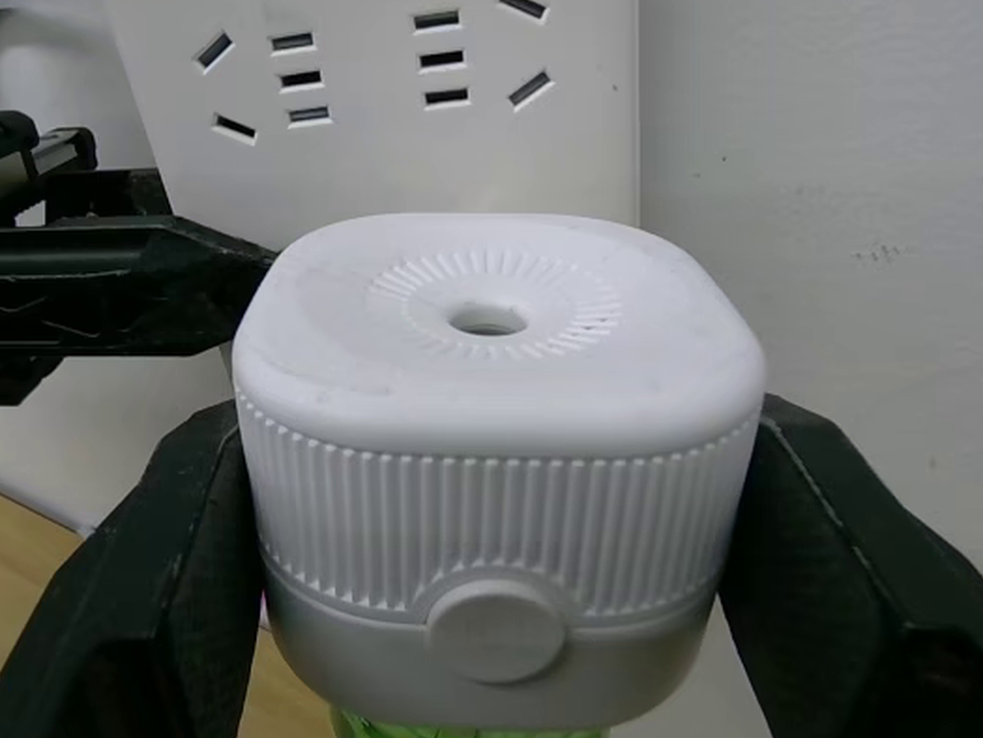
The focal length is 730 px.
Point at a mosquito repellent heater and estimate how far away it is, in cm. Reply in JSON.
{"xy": [495, 469], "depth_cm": 6.4}
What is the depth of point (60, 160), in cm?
18.0
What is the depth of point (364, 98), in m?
0.12
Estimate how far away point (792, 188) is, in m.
0.18
